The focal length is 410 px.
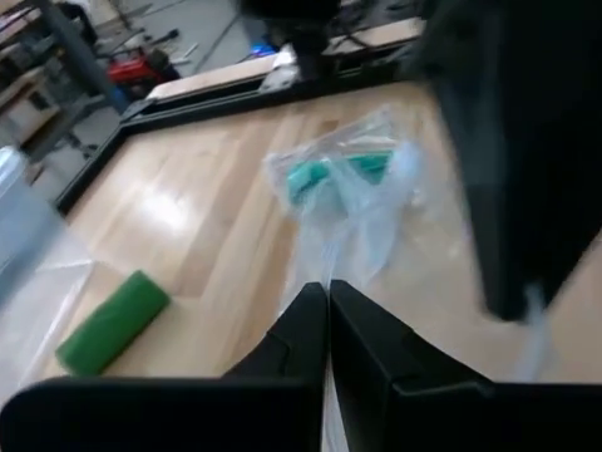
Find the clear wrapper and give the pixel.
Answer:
(321, 266)

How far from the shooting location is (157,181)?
1.851 ft

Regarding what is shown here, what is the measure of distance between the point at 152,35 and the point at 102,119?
1.755 meters

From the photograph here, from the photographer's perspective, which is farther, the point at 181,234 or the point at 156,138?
the point at 156,138

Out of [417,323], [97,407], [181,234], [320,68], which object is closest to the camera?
[97,407]

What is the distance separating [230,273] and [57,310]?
0.718ft

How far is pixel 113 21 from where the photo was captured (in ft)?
12.414

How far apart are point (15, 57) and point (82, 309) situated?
231.6 centimetres

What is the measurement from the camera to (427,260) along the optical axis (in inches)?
12.81

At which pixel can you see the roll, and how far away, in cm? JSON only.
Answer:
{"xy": [114, 322], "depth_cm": 36.0}

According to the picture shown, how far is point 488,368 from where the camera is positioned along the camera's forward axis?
0.839 feet

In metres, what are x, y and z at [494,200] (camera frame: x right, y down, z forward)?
(0.047, -0.006, 0.101)

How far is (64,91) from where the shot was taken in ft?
7.840

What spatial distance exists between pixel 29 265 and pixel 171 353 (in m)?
0.202

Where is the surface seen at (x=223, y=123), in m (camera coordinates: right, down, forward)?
(-0.118, -0.155, 0.614)

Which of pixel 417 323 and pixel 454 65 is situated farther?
pixel 417 323

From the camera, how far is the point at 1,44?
6.695 ft

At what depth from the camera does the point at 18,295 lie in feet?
1.390

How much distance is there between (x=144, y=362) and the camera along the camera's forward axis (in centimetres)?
35.1
